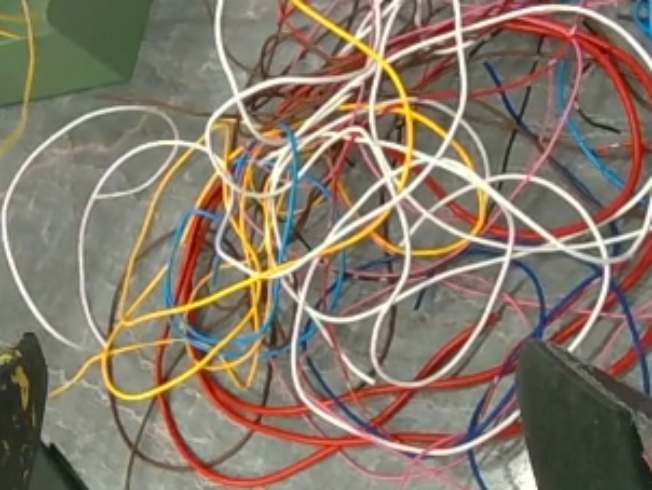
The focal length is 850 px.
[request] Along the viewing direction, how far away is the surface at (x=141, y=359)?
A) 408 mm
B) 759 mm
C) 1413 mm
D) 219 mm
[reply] A
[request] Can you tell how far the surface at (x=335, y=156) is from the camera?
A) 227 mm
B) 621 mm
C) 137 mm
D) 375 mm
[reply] D
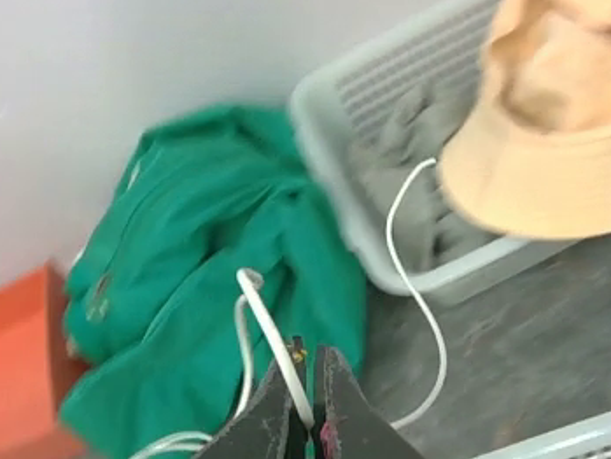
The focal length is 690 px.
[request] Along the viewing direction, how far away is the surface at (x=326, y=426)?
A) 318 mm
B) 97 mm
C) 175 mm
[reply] B
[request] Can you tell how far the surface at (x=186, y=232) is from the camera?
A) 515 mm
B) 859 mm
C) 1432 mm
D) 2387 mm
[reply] A
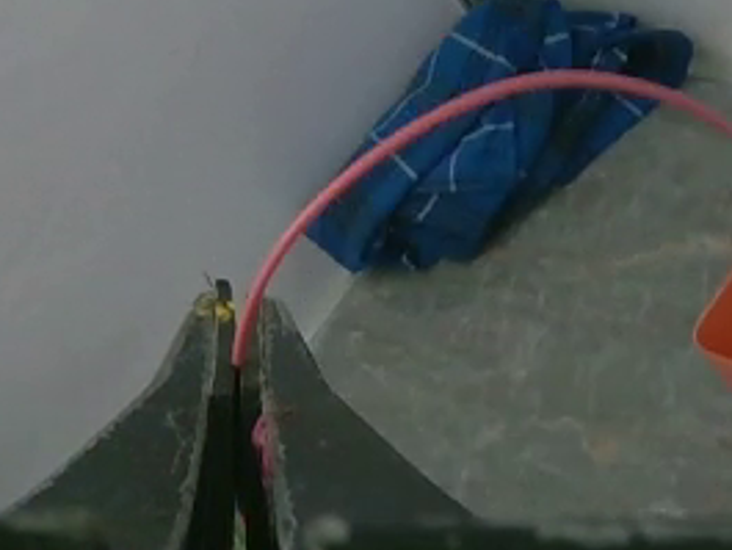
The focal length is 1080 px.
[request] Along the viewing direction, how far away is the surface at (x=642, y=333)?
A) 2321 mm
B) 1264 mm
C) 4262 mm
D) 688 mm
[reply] D
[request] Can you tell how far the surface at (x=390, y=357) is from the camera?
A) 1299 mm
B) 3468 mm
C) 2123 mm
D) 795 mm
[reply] D
